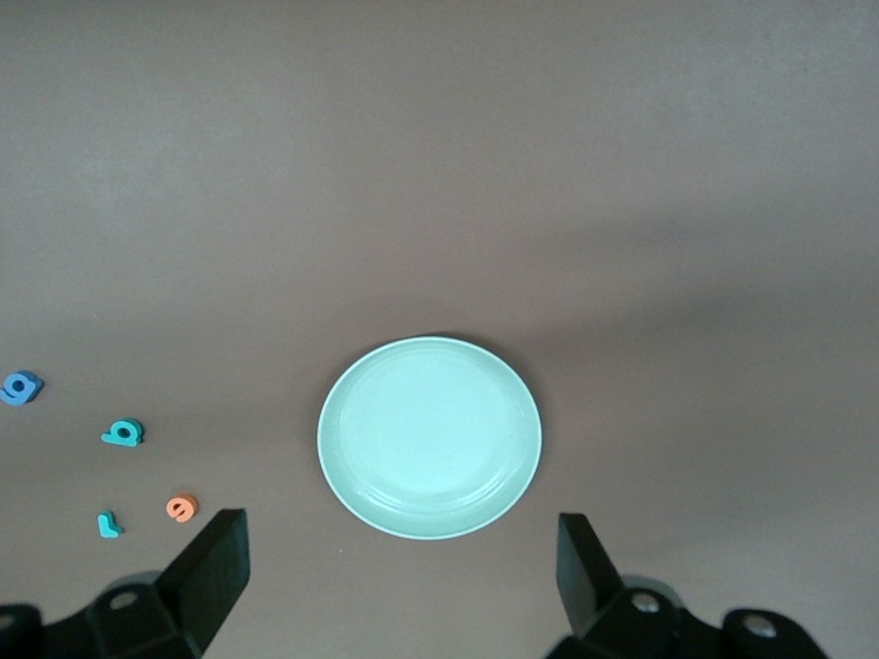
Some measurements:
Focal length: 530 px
1. Checking: how far is the blue plate located at 429,429 from my camera right now (centimeters)? No need to be exact.
about 49 centimetres
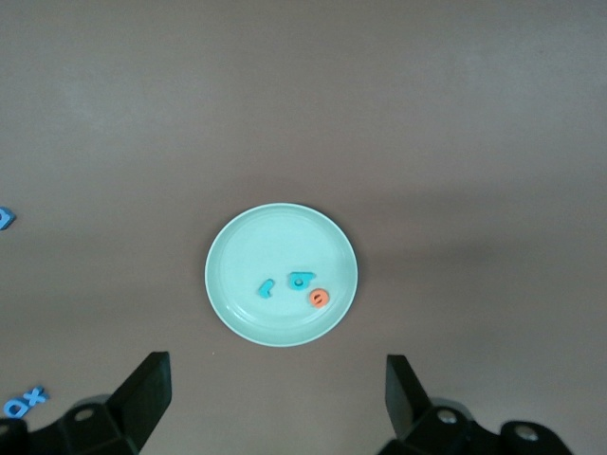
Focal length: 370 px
2. Checking: how far is the blue plate located at 272,242 from my camera right now (centimeters)? No need to be exact.
about 49 centimetres
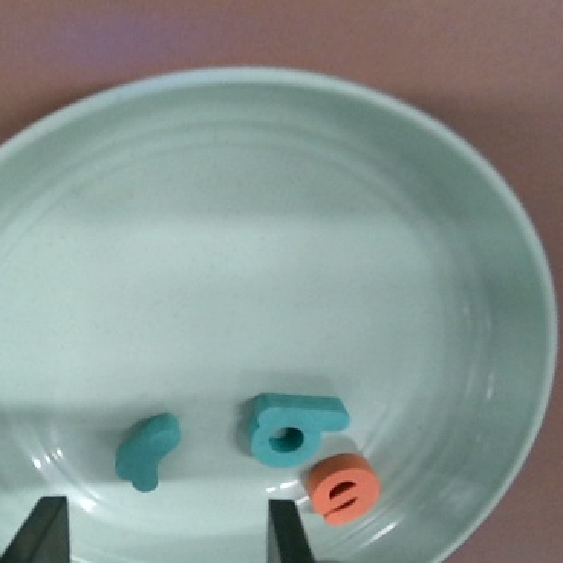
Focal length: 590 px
3. Checking: how far is the pale green plate located at 192,244 from my camera right now (centimeters)? No need to be exact.
about 17 centimetres
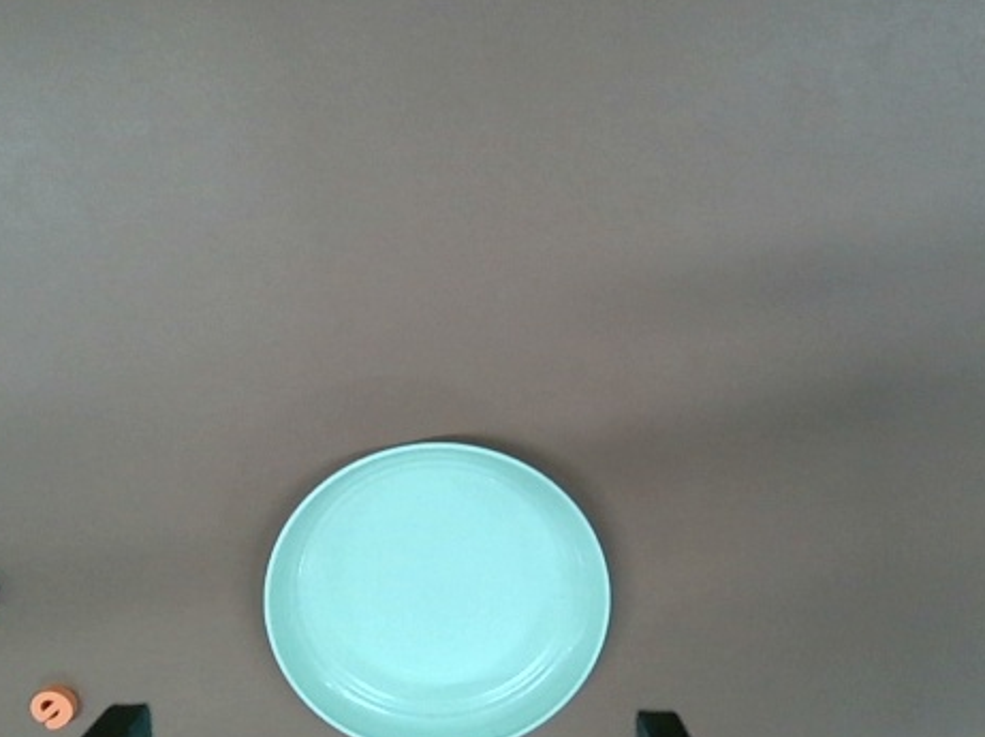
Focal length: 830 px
4. Checking: how far is the blue plate located at 439,601 from my camera right now (centimeters)? No need to be exact.
about 50 centimetres
